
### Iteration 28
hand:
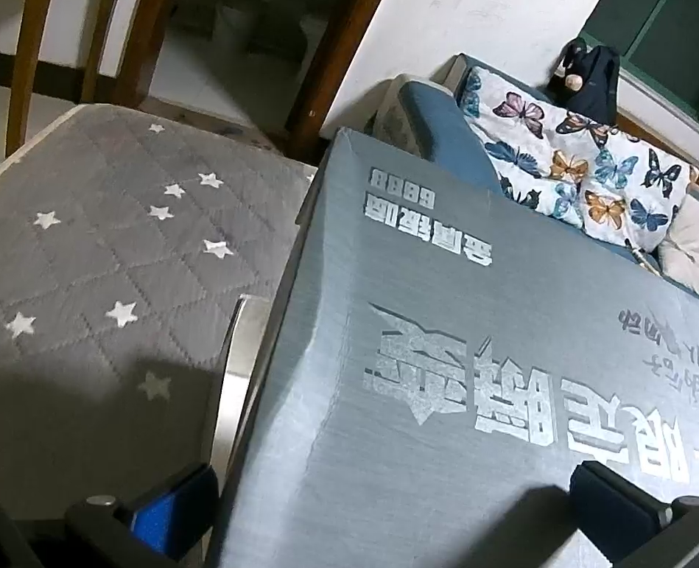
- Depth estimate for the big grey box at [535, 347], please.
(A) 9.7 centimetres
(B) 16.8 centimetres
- (B)
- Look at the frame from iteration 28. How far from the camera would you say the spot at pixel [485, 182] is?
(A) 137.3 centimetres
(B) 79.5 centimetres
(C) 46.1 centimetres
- (A)
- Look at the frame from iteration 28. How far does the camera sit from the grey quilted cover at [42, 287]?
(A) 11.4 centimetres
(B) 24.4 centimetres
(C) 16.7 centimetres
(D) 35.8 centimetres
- (D)

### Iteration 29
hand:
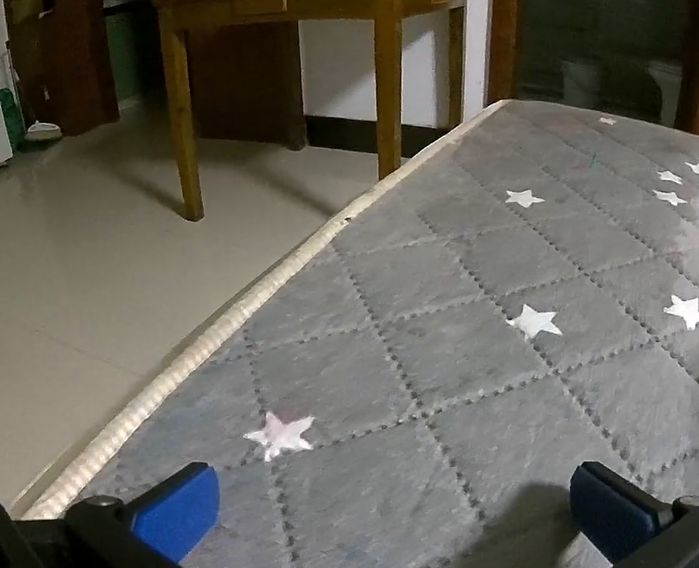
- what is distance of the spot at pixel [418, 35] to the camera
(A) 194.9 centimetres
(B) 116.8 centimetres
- (A)
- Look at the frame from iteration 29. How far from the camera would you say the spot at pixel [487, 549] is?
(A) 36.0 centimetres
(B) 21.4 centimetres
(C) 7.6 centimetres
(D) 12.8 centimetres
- (D)
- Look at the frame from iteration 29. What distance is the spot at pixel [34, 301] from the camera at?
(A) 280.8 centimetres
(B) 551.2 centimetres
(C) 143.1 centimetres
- (C)
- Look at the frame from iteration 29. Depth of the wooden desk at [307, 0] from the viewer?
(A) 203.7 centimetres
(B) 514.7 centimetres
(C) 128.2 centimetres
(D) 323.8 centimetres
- (C)
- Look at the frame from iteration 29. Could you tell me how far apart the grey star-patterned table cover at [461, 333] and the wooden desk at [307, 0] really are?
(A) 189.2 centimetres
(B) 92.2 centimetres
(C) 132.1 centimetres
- (C)
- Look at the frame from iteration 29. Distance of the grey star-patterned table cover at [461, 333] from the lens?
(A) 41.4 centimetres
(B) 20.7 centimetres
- (B)
